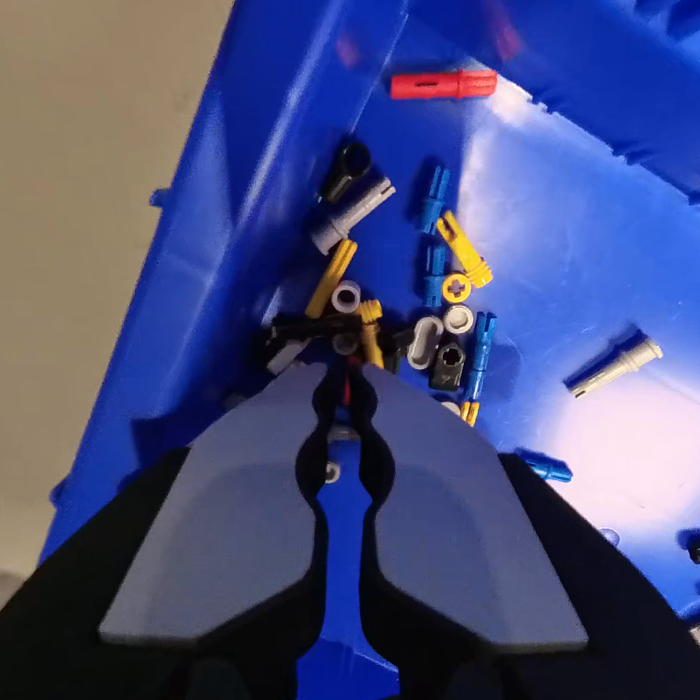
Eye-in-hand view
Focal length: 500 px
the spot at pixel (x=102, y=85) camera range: 134 millimeters
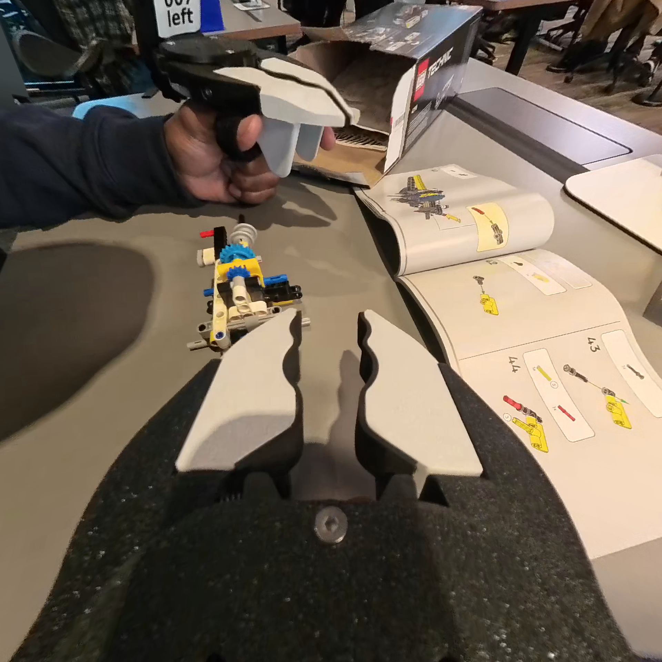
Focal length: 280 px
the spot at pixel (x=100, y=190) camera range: 268 millimeters
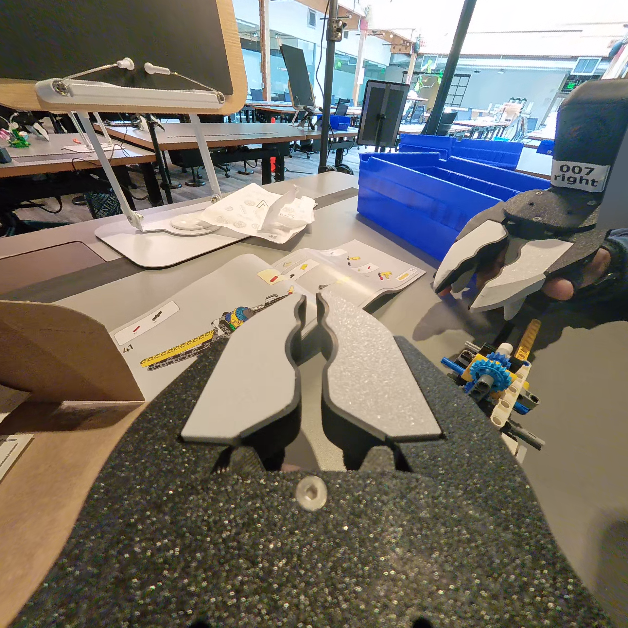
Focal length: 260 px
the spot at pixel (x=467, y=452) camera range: 60 millimeters
